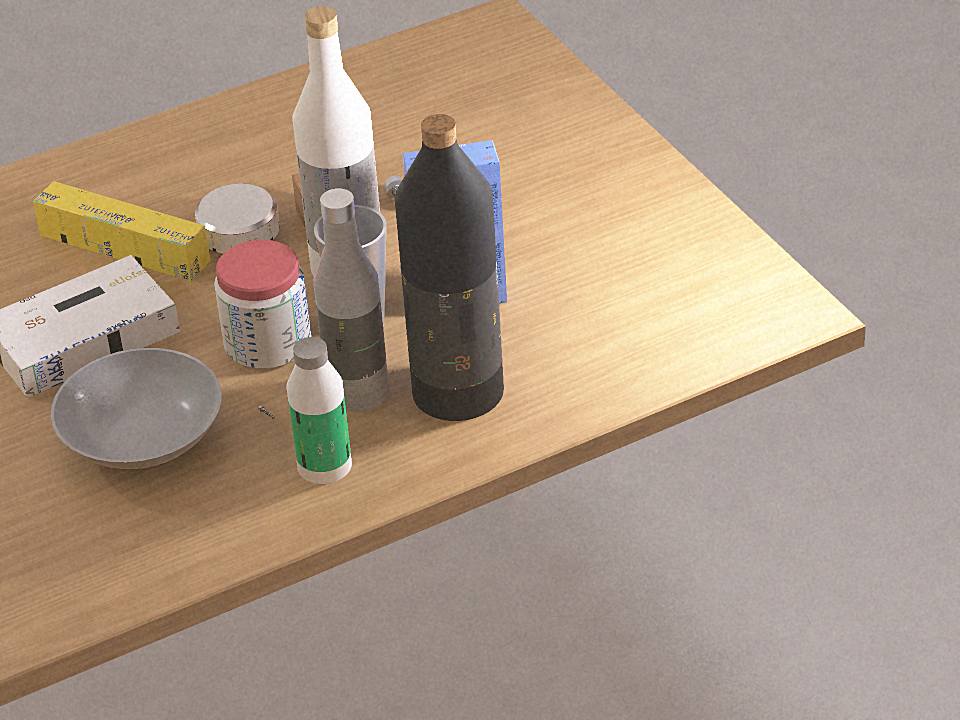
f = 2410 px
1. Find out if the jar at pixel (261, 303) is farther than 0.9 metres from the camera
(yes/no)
yes
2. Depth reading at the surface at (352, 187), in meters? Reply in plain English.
Depth: 2.35 metres.
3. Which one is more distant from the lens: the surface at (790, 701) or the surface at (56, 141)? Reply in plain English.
The surface at (56, 141) is further.
